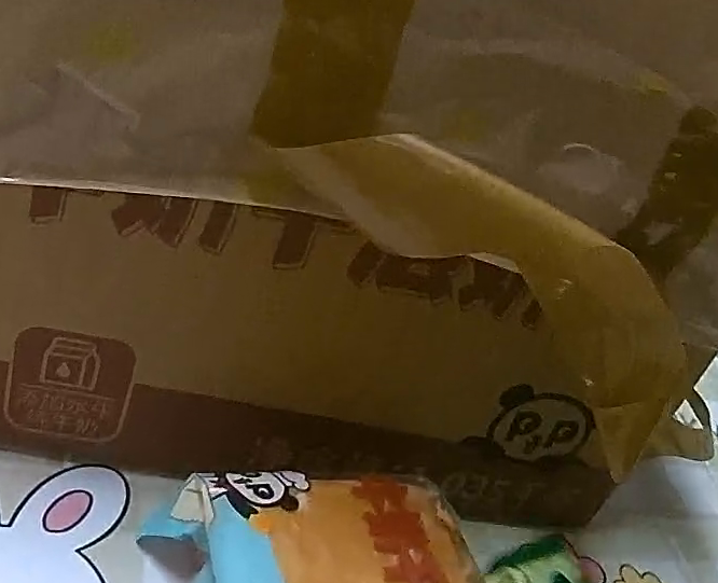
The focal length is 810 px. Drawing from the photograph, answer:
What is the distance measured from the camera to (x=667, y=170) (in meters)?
0.215

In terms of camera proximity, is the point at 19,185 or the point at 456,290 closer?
the point at 19,185

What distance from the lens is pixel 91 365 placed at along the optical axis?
217 mm

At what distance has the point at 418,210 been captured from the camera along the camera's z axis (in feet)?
0.618

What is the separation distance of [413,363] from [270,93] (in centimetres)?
9.4

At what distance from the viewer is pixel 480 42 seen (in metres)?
0.183

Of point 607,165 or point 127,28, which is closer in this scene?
point 127,28

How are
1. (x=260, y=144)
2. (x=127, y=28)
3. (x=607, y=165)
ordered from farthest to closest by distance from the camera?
(x=607, y=165) > (x=260, y=144) > (x=127, y=28)

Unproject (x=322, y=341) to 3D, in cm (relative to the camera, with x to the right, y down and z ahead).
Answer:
(-1.0, 1.4, 22.7)

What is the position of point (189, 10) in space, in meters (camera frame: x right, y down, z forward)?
(-0.034, -0.062, 0.166)

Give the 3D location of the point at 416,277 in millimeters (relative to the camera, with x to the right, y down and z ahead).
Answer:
(16, -4, 221)

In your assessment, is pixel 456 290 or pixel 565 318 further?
pixel 456 290

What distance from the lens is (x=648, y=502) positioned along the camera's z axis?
0.359m

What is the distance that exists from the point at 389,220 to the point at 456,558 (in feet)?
0.316

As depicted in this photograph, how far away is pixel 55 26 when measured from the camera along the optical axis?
0.161 m

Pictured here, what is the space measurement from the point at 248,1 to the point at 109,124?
0.043 meters

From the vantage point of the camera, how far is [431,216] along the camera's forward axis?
189mm

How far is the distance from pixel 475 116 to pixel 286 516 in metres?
0.113

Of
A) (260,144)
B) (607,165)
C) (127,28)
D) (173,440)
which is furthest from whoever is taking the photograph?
(173,440)

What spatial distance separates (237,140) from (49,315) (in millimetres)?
71

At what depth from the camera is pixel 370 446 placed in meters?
0.255

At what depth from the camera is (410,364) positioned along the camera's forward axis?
0.238m
